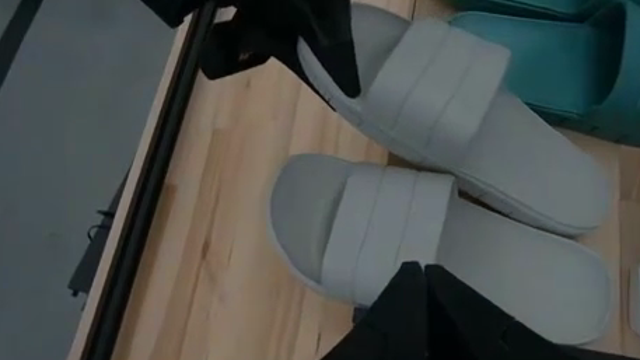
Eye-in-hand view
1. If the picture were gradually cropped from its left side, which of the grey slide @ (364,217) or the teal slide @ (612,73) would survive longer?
the teal slide
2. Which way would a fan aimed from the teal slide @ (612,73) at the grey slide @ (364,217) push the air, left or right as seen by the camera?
left
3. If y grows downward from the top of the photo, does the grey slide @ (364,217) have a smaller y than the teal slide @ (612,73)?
no
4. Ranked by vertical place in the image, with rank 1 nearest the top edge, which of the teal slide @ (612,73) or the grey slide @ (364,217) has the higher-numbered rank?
the grey slide
